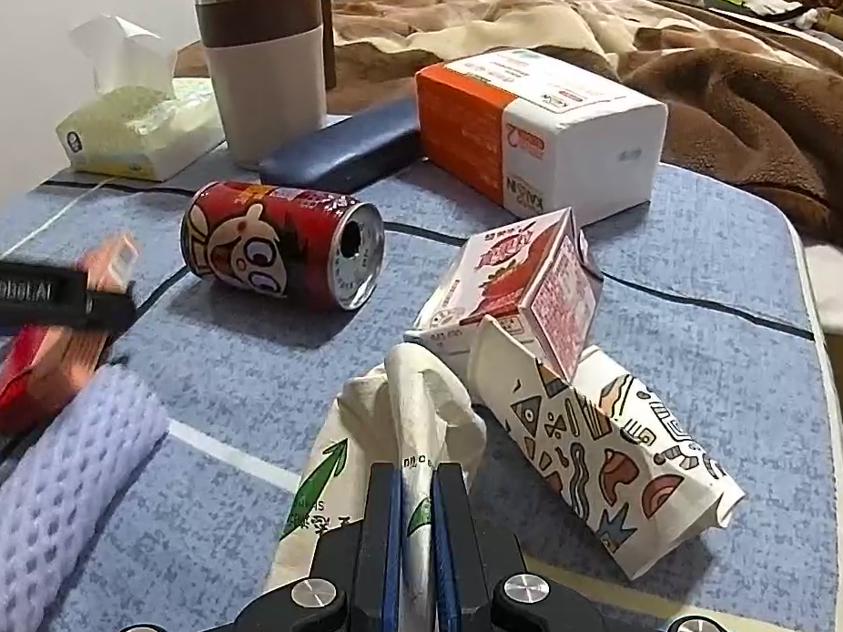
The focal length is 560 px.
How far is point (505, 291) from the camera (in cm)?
18.0
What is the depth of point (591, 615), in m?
0.071
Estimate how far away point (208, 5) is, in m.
0.296
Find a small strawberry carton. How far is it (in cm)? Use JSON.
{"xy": [528, 286], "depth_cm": 17.4}
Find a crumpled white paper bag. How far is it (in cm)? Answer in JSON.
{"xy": [410, 432], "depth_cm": 12.8}
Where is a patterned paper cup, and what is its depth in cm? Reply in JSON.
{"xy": [610, 459], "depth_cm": 13.0}
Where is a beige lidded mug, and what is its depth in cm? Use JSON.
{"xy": [264, 58], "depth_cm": 31.5}
